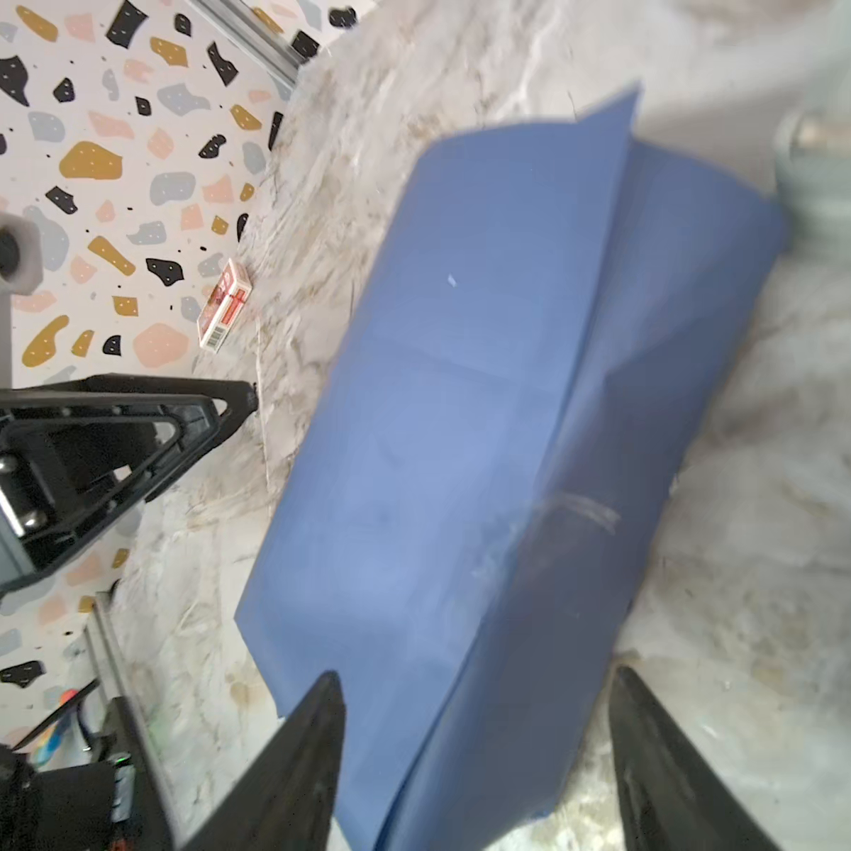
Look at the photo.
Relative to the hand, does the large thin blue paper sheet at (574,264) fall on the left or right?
Right, judging by the image.
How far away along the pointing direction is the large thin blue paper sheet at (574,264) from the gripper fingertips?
Approximately 7.7 centimeters.
